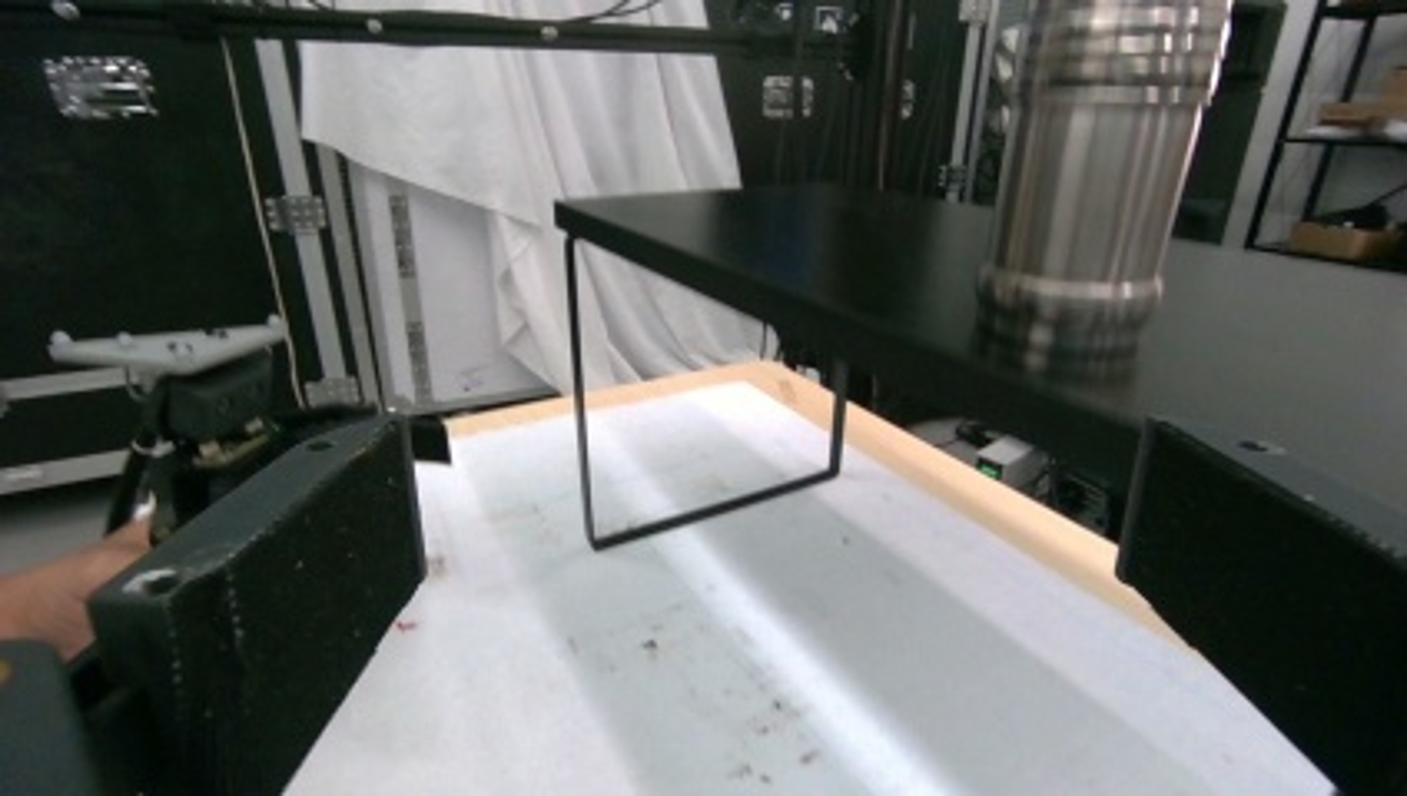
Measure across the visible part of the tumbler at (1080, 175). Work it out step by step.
Real span ≈ 3.7 cm
Edge pixels: (1007, 161), (1179, 195)
Span in the image = √((1179 - 1007)² + (195 - 161)²) = 175 px
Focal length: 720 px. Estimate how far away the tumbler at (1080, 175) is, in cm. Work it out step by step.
Depth = focal length × real span / span in the image = 720 × 3.7 / 175 = 15.2 cm
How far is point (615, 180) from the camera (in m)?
1.920
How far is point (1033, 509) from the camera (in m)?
0.551
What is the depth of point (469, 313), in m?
1.937
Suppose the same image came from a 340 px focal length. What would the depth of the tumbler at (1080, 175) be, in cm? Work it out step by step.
Depth = focal length × real span / span in the image = 340 × 3.7 / 175 = 7.2 cm
